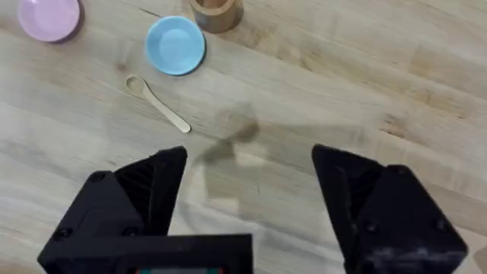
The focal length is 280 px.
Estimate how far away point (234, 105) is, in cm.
38.7
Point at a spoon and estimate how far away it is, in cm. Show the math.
Pixel: (157, 104)
Endpoints: (128, 76), (184, 132)
Apparent size = √((184 − 128)² + (132 − 76)²) = 79 px
True size ≈ 10.9 cm
Distance = focal length × true size / apparent size = 280 × 10.9 / 79 = 38.6 cm
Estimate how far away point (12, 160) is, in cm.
37.5
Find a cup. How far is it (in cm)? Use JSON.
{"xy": [217, 13], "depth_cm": 32.8}
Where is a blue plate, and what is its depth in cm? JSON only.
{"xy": [176, 44], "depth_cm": 38.1}
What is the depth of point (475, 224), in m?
0.40
